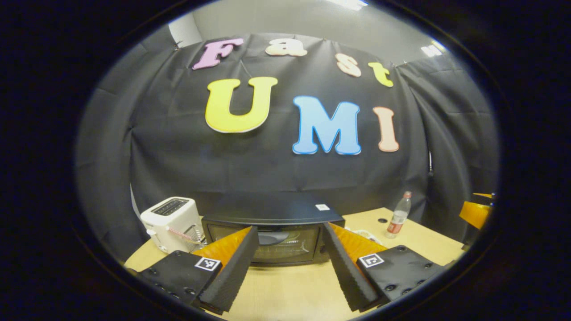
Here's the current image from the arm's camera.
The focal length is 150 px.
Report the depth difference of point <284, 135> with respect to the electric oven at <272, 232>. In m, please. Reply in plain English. Along the depth axis, point <284, 135> lies beyond the electric oven at <272, 232> by 0.388 m.
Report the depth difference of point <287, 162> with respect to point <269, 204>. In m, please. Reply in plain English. Along the depth axis, point <287, 162> lies beyond point <269, 204> by 0.282 m.
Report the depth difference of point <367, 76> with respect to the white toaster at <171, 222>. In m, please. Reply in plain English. Along the depth axis, point <367, 76> lies beyond the white toaster at <171, 222> by 0.425 m.
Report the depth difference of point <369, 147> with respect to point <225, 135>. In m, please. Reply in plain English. Along the depth axis, point <369, 147> lies beyond point <225, 135> by 0.094 m.
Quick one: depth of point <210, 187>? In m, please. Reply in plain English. Looking through the camera, point <210, 187> is about 0.633 m away.
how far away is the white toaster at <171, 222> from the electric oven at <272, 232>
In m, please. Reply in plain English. The actual distance between the electric oven at <272, 232> and the white toaster at <171, 222> is close to 0.300 m.
